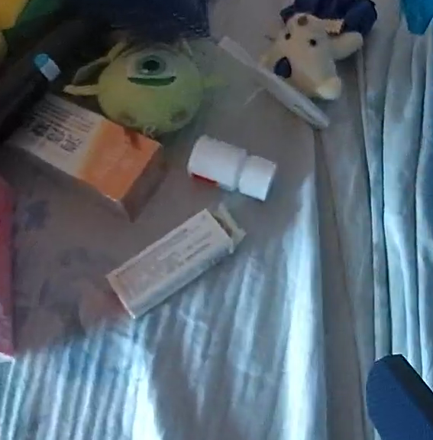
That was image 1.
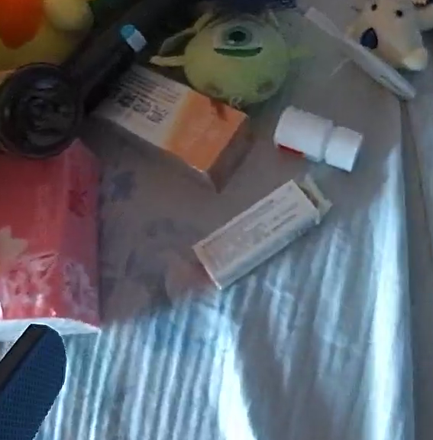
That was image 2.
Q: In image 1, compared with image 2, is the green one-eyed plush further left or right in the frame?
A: Left.
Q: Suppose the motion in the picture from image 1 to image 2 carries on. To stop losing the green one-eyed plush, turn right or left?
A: Right.
